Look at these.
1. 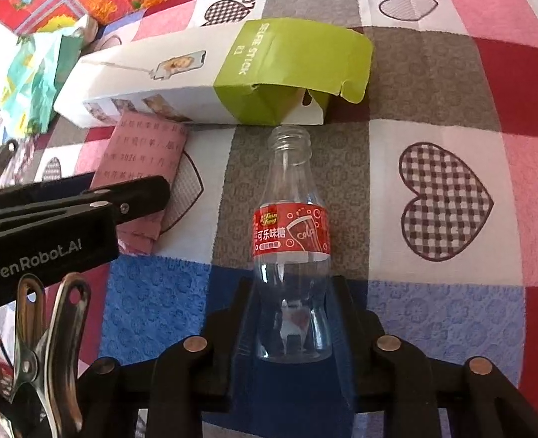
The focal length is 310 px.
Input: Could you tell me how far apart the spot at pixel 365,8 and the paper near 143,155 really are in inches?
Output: 7.0 in
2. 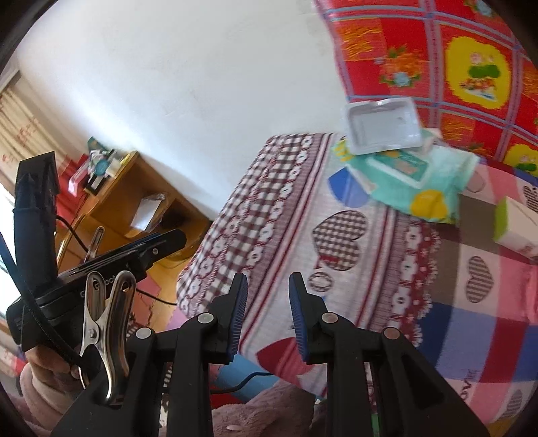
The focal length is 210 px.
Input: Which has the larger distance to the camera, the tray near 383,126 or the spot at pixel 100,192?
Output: The spot at pixel 100,192
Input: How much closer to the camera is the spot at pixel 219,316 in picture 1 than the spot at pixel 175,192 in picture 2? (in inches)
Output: 40.4 in
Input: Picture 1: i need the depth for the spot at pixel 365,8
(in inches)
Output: 6.8 in
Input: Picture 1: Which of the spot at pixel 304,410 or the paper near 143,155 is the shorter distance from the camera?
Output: The spot at pixel 304,410
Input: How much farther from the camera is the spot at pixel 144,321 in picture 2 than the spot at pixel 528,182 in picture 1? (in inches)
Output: 48.3 in
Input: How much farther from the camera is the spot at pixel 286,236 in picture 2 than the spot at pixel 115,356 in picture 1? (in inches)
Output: 5.4 in
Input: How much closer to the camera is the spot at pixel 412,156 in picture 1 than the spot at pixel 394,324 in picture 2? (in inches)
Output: 1.6 in
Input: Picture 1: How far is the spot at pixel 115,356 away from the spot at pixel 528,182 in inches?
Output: 9.5 in
